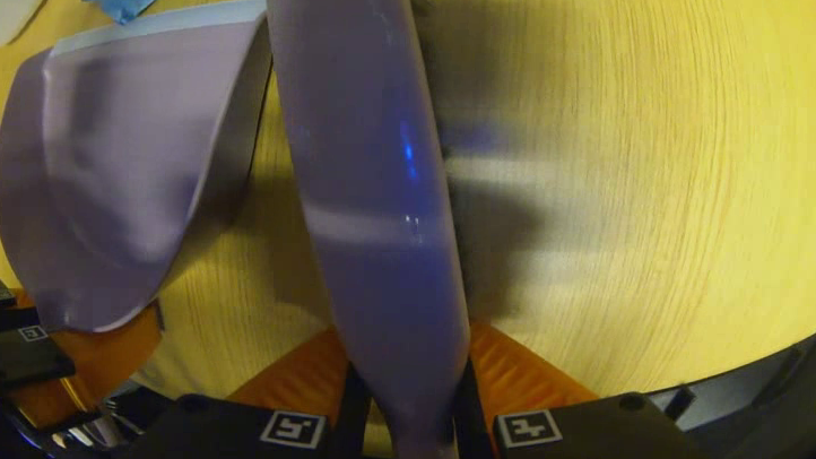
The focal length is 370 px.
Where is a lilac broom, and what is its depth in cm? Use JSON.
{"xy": [372, 159], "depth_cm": 7.9}
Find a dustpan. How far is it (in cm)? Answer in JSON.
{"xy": [118, 148], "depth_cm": 15.0}
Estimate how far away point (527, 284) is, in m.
0.128
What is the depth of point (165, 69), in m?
0.136
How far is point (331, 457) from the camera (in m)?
0.061
